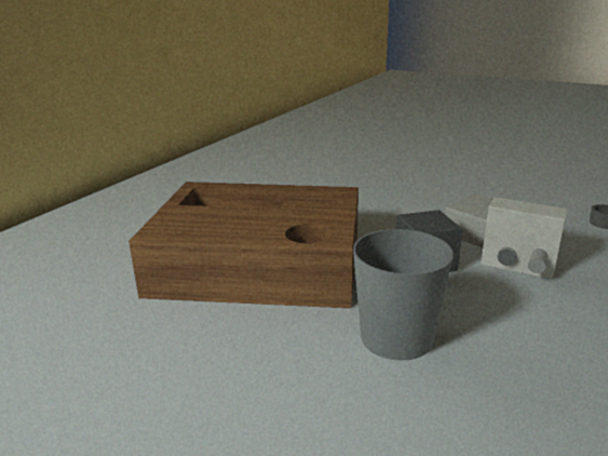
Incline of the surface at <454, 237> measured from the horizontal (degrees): 90°
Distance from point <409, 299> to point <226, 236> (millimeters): 176 millimeters
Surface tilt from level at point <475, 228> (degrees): 90°
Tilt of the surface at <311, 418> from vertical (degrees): 90°
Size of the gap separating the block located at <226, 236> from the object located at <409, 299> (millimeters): 20 millimeters
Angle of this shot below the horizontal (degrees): 25°
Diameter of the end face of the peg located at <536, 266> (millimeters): 15 millimeters
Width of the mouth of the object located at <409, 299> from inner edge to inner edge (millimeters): 70 millimeters
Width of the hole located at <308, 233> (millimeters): 41 millimeters
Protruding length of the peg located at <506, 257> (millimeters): 6 millimeters
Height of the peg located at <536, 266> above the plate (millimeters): 22 millimeters
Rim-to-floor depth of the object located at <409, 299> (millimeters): 75 millimeters
